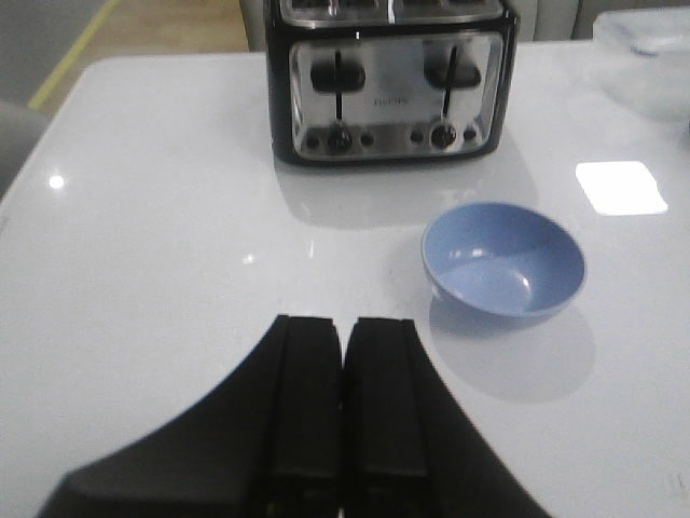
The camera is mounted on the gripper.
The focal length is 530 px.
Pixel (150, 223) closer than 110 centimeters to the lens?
yes
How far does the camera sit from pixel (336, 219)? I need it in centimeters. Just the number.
55.6
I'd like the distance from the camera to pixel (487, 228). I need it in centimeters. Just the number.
49.8
